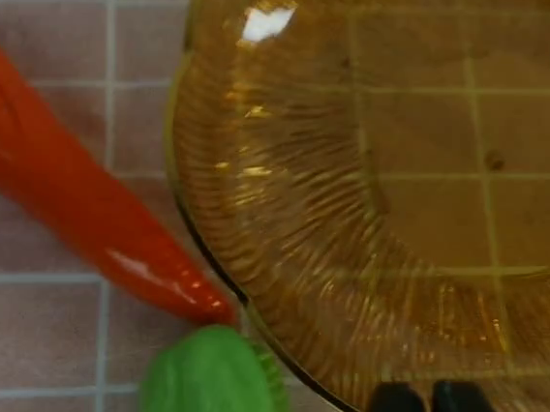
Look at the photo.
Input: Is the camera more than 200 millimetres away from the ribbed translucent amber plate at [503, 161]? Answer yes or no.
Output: yes
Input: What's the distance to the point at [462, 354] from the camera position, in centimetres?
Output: about 30.8 centimetres
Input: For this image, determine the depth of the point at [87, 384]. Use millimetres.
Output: about 306 millimetres
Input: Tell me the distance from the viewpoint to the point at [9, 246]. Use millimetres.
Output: about 322 millimetres
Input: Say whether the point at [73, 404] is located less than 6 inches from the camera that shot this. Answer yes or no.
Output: no
